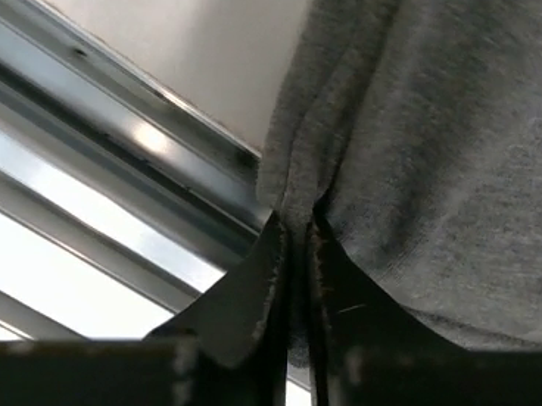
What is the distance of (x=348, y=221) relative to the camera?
0.164m

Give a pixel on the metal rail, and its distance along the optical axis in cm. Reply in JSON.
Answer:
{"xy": [15, 28], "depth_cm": 13.7}

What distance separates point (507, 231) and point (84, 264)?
0.118 m

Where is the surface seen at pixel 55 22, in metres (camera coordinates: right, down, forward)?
(-0.050, -0.042, 0.136)

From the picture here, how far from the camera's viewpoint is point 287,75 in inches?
5.65

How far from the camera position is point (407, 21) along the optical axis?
0.148m

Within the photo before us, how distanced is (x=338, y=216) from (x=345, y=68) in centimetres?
4.1

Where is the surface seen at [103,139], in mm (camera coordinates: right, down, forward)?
(-41, -16, 144)

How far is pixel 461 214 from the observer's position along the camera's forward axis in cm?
16.4

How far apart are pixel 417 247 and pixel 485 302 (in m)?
0.030

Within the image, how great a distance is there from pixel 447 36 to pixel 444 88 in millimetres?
14

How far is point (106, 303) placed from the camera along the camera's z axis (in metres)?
0.155

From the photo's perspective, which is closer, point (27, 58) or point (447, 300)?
point (27, 58)

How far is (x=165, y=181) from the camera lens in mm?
148

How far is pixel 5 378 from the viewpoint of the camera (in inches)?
1.51

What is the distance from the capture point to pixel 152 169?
0.147 metres
